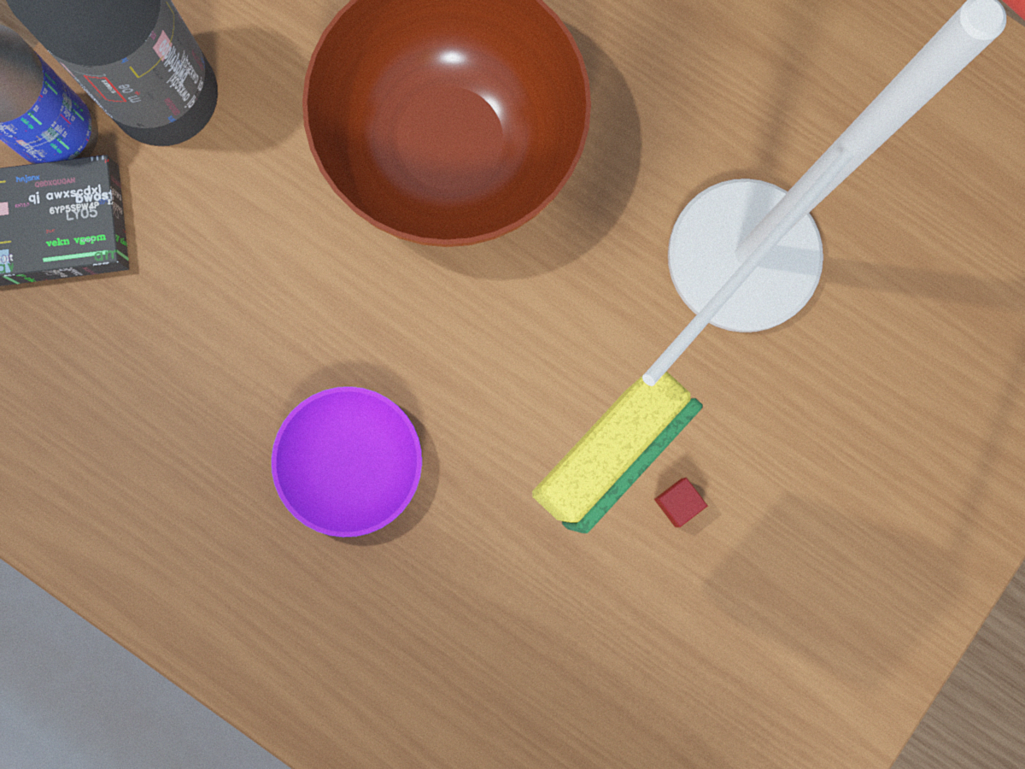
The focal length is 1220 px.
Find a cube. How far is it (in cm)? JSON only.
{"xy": [681, 502], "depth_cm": 79.4}
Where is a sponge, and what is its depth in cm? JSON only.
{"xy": [616, 452], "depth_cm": 50.4}
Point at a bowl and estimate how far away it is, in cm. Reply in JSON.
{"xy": [346, 461], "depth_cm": 81.1}
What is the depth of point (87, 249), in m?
0.799
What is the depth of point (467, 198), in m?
0.830
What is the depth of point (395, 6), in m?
0.799
